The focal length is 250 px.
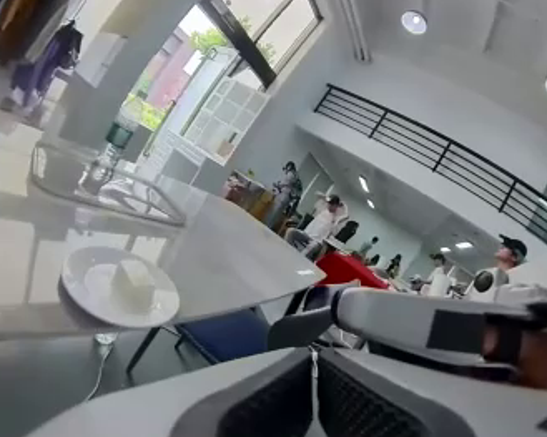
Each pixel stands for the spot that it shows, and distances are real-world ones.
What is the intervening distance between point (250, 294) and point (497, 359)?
45.0 cm

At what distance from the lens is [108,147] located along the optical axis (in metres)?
0.617

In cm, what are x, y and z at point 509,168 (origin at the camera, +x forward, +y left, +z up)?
(350.7, -447.7, 99.9)

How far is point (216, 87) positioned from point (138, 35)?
2283mm

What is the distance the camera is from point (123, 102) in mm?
1666

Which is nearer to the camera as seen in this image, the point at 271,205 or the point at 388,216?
the point at 271,205

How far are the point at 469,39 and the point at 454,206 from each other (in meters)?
3.747

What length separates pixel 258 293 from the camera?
0.529 meters

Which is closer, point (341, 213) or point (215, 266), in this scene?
point (215, 266)

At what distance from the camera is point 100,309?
0.773ft

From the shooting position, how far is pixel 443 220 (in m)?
5.099

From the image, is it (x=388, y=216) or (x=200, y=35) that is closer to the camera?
(x=200, y=35)

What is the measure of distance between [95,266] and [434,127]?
562.8cm

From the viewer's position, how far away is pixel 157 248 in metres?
0.450

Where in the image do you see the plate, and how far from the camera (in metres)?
(118, 288), 0.285 metres

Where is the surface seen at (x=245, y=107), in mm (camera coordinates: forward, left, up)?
(3324, 414, 1537)

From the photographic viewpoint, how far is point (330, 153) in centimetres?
633.0

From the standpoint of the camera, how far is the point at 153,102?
12.647ft
